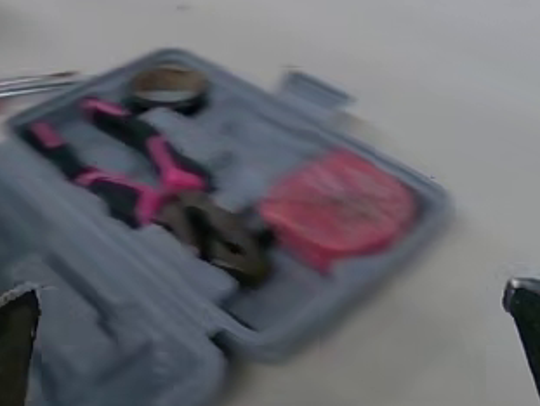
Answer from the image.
Input: Roughly how far is pixel <309, 99> from pixel <268, 292> in the actual scene? Use a full sentence.
Output: The distance separating pixel <309, 99> and pixel <268, 292> is roughly 12.6 centimeters.
Input: Estimate the camera's range to pixel <2, 136>. Use a full sentence.
Output: The camera is separated from pixel <2, 136> by 36.4 centimeters.
Input: Estimate the distance from the camera to pixel <4, 89>. Use a full sentence.
Output: The range from the camera to pixel <4, 89> is 38.9 centimeters.
